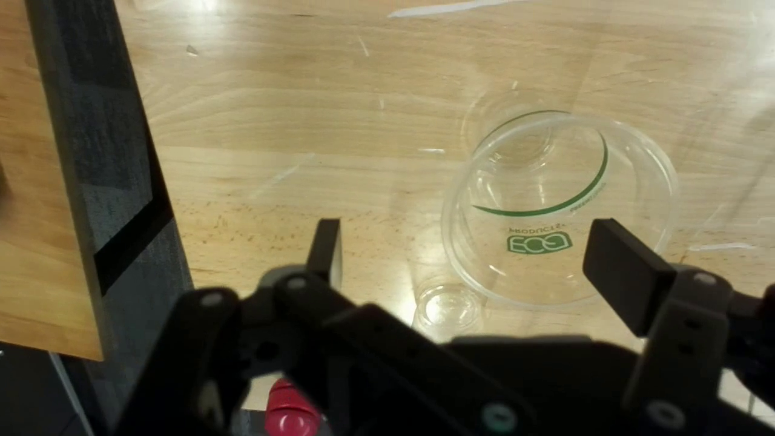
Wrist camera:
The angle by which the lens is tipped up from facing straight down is 33 deg.
